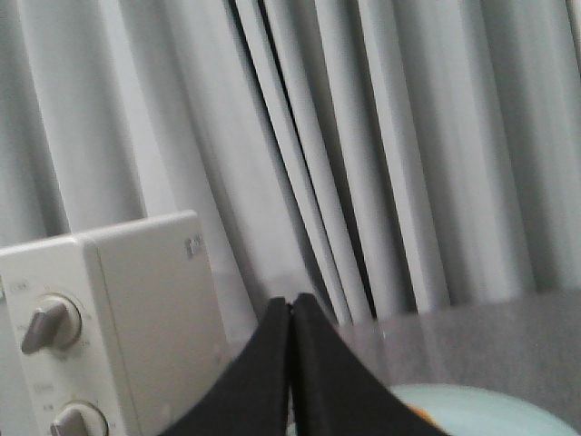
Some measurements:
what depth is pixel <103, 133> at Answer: approximately 0.675 m
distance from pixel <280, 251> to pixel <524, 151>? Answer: approximately 0.354 m
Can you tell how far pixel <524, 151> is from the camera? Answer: approximately 0.576 m
